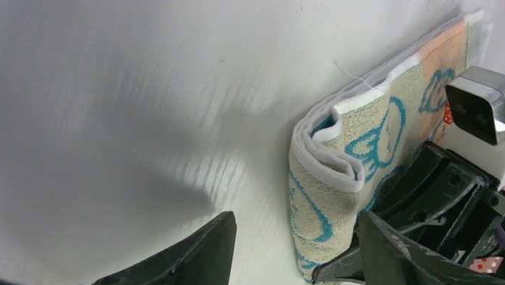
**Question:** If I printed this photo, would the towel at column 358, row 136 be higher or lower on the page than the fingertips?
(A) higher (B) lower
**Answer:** (A) higher

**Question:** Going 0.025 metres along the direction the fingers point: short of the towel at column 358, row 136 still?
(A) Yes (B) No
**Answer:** (A) Yes

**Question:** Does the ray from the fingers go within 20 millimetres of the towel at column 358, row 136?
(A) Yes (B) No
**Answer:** (B) No

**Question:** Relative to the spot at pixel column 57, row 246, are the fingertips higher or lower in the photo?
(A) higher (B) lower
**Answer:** (A) higher

